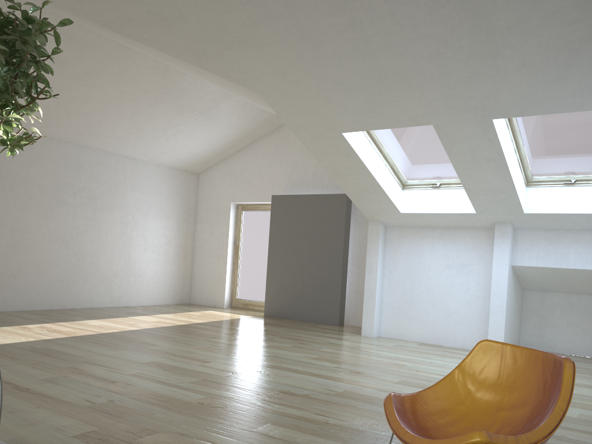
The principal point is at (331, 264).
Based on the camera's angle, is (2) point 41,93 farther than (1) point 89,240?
No

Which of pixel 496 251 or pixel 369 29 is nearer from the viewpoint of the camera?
pixel 369 29

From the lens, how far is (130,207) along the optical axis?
31.4 feet

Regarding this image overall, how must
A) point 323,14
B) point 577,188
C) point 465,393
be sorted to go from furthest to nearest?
1. point 577,188
2. point 323,14
3. point 465,393

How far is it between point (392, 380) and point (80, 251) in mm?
6426

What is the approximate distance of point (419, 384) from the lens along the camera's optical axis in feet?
15.3

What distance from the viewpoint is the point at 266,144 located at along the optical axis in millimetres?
10009

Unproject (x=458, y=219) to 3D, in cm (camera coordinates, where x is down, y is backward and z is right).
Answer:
(-60, -687, 170)

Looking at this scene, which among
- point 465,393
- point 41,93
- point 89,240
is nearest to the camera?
point 41,93

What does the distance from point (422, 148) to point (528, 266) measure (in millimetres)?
2050

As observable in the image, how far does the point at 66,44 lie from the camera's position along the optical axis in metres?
6.36

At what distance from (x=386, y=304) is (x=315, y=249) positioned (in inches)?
75.7

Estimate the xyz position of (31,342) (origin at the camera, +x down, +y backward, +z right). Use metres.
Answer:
(0.83, -5.44, -3.18)

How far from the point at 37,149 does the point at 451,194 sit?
6387 millimetres

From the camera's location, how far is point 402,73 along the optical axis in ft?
14.9

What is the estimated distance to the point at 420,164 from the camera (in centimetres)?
657

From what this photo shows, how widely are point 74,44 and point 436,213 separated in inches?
200

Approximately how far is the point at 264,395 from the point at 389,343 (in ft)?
11.0

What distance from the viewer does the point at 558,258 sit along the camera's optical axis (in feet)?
21.1

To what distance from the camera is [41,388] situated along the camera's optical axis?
3.71 meters

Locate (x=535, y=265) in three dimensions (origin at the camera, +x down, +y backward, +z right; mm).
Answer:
(6, -6564, 2604)

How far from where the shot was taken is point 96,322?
23.8 feet

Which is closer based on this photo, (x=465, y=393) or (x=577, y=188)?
(x=465, y=393)
